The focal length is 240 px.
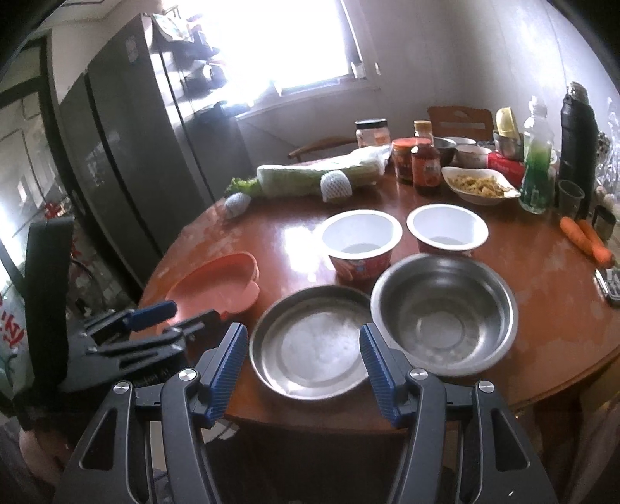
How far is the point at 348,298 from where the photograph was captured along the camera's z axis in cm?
26.6

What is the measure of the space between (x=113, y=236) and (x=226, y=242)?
53.39 inches

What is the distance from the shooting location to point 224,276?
0.348m

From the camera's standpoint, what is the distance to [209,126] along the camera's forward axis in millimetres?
1008

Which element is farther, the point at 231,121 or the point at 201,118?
the point at 231,121

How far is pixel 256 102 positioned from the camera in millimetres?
1244

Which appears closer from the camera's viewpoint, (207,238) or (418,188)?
(418,188)

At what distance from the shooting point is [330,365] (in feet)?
0.715

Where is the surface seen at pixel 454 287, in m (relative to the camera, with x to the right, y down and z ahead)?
(0.165, 0.024, 0.229)

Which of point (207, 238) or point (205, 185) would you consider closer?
point (207, 238)

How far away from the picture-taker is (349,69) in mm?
1093

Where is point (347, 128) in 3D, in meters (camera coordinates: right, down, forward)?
(0.254, -0.836, 1.281)

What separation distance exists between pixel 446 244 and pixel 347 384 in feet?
0.782

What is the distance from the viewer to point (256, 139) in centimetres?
138.0

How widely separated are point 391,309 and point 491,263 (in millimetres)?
176

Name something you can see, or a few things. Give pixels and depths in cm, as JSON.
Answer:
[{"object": "fridge", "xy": [128, 139], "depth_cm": 79.3}, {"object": "sauce bottle", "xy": [426, 168], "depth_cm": 40.1}, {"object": "jar", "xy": [403, 159], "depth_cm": 46.5}]

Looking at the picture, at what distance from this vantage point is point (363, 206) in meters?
0.454

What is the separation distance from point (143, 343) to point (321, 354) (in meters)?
0.166
